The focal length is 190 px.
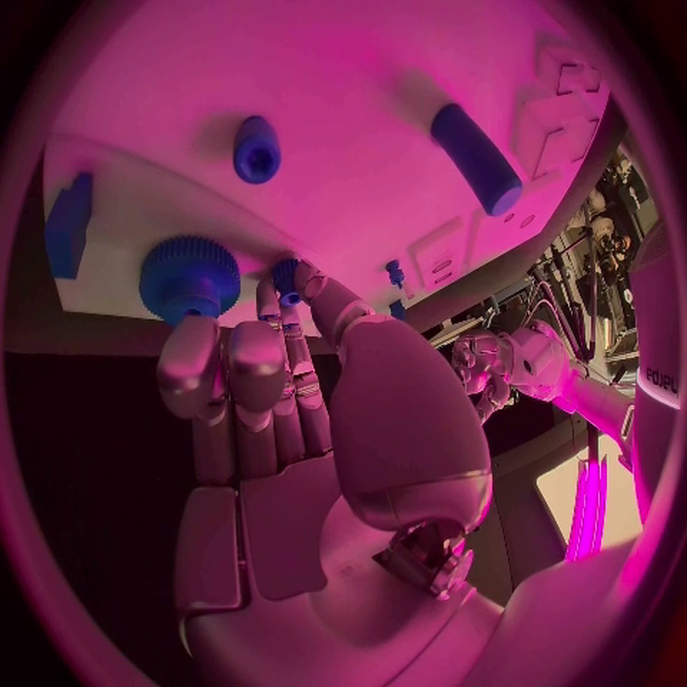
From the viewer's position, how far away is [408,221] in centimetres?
12.0

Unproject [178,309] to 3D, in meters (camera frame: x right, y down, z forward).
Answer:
(-0.085, -0.014, 0.081)

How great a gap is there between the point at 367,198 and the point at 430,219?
6.4 cm

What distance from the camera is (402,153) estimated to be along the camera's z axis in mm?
72

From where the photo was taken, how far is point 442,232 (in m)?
0.138

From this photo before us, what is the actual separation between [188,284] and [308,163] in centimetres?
7.4

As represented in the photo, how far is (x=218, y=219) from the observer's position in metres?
0.074

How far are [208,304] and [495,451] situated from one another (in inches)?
135.93

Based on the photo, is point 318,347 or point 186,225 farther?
point 318,347

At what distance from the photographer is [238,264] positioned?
10.4 cm

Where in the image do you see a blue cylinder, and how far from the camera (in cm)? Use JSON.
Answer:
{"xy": [478, 156], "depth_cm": 4.1}

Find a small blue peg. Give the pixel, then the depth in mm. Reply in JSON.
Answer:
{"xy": [285, 274], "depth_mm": 115}

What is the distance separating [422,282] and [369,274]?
0.102 meters

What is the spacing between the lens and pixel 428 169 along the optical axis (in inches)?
3.24

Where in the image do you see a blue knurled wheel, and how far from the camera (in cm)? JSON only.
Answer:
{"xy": [189, 276], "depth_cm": 7.8}

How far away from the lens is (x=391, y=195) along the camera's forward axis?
94mm

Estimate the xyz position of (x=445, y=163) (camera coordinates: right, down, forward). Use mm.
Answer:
(60, -80, 80)

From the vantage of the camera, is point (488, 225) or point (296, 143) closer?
point (296, 143)

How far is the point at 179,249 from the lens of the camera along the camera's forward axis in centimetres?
6.9

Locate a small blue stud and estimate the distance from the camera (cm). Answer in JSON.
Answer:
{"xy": [255, 148], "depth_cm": 3.6}

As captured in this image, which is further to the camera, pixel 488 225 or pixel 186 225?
pixel 488 225
